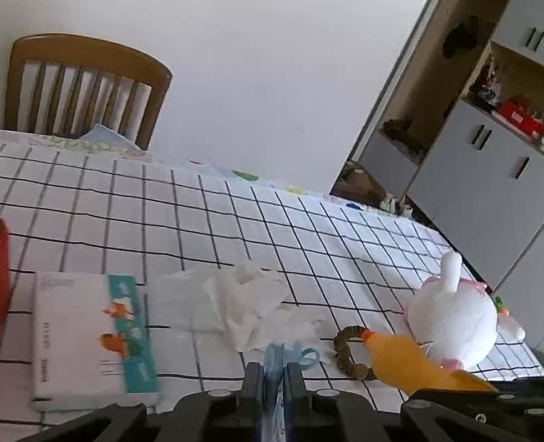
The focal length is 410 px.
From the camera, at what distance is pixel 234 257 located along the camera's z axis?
0.442 meters

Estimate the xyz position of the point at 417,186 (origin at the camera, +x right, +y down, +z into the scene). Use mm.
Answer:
(992, -257, 2733)

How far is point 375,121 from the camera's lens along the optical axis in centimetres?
310.1

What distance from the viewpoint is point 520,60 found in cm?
214.2

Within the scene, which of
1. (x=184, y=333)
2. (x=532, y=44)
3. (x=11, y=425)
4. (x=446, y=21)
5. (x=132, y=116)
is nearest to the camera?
(x=11, y=425)

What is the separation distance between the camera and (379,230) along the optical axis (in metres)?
0.643

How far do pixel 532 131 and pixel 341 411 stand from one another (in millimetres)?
2515

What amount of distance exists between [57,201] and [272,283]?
243mm

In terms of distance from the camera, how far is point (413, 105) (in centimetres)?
309.7

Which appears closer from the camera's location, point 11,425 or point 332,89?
point 11,425

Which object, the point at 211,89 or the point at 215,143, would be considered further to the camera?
the point at 215,143

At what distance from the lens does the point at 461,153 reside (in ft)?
7.922

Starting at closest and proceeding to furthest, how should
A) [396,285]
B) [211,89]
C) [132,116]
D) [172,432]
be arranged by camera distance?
[172,432] < [396,285] < [132,116] < [211,89]

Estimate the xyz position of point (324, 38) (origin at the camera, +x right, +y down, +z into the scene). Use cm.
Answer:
(16.1, -57.7, 121.3)

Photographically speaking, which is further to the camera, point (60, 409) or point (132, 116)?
point (132, 116)

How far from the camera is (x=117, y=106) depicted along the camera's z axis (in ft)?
3.445

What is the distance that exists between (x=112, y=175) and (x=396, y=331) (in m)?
0.381

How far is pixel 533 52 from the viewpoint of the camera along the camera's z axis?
1.959 metres

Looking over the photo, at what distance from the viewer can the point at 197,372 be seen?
0.971 feet

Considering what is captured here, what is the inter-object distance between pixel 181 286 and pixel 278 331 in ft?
0.330

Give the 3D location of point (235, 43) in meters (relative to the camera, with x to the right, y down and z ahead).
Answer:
(-0.105, -0.524, 1.142)

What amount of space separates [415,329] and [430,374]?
25.2cm

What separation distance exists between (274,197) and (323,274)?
15.9cm
